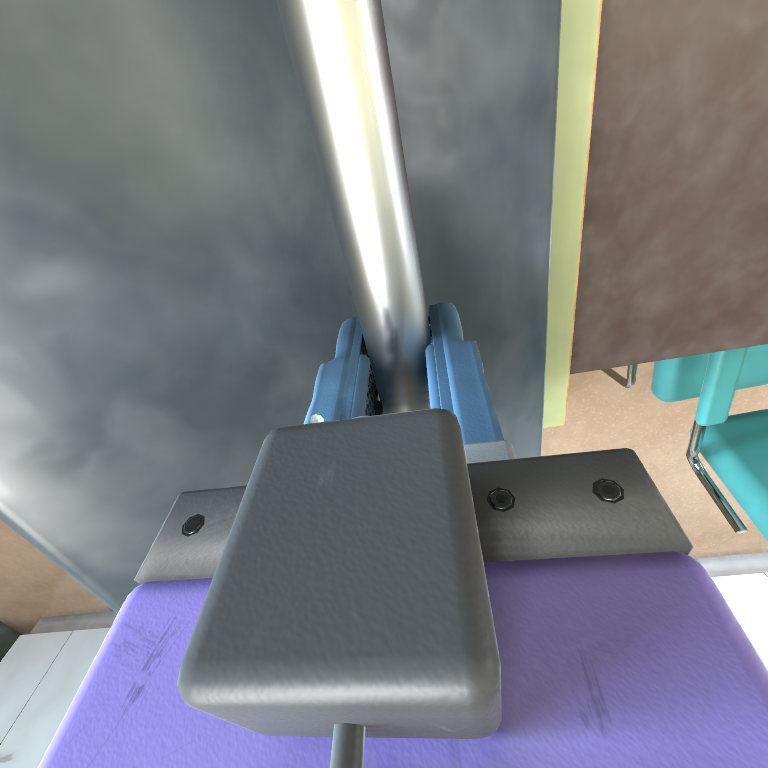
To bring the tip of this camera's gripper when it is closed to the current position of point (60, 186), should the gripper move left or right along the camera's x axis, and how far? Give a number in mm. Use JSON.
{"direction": "left", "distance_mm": 104}

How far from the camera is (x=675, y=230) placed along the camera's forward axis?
46.2 centimetres

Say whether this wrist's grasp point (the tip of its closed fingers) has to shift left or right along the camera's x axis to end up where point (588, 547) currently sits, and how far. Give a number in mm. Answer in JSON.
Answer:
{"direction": "right", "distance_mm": 24}

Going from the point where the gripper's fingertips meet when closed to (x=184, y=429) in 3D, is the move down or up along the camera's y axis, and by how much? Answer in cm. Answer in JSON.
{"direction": "down", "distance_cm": 3.8}

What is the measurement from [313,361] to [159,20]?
122 millimetres

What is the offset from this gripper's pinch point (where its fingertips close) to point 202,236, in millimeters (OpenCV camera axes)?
(-74, -34, -22)

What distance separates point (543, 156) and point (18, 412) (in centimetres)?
26.2

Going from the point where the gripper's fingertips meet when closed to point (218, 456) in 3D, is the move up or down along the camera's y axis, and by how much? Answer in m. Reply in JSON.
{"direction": "down", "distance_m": 0.052}

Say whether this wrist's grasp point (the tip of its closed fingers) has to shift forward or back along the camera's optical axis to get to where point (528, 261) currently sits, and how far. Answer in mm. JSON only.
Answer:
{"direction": "forward", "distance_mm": 72}

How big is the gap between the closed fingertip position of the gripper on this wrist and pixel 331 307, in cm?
3.9

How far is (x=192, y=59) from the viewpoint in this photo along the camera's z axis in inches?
4.54

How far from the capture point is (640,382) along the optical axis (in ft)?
4.69

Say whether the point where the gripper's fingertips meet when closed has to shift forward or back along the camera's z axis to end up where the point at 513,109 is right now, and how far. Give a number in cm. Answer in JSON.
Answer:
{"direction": "forward", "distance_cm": 2.5}

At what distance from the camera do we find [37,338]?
122 mm

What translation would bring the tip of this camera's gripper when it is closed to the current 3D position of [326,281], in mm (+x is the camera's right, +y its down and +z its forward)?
(-33, -27, 9)

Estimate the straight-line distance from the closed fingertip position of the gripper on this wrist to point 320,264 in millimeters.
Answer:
48

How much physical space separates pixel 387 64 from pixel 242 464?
0.16 m

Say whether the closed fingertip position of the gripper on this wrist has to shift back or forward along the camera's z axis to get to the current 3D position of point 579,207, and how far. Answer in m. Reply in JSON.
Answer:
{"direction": "forward", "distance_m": 0.247}

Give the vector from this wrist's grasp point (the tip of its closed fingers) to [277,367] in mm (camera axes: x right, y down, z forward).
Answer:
(-56, 12, 12)

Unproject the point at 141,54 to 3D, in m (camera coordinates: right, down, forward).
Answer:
(-0.071, -0.097, 0.109)
